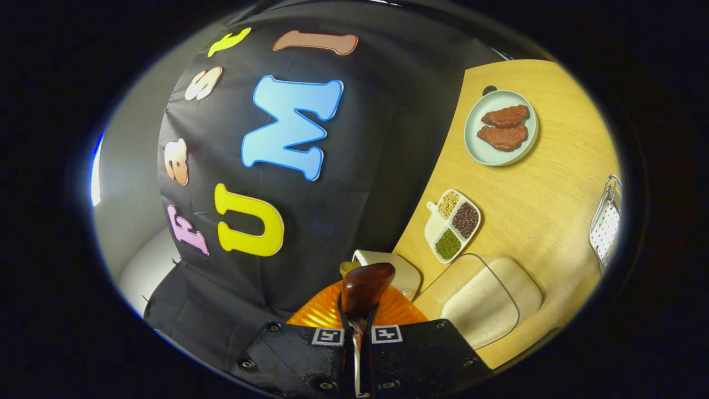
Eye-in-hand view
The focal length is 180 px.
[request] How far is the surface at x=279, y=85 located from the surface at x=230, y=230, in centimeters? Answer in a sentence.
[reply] I get 63.4 cm.
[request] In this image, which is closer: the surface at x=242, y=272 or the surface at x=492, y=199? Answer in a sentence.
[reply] The surface at x=492, y=199 is nearer the lens.
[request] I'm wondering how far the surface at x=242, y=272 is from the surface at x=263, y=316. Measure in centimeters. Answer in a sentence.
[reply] They're about 31.3 cm apart.
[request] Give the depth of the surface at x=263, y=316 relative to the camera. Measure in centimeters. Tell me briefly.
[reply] Somewhere near 66.4 cm.
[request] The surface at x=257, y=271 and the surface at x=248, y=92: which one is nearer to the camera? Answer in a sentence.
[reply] The surface at x=248, y=92 is nearer the lens.
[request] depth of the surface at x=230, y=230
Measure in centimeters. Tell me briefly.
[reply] Maybe 58.5 cm.
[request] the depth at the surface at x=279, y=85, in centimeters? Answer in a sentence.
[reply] It's about 39.5 cm away.
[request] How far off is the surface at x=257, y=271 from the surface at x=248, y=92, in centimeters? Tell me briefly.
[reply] Around 81.7 cm.
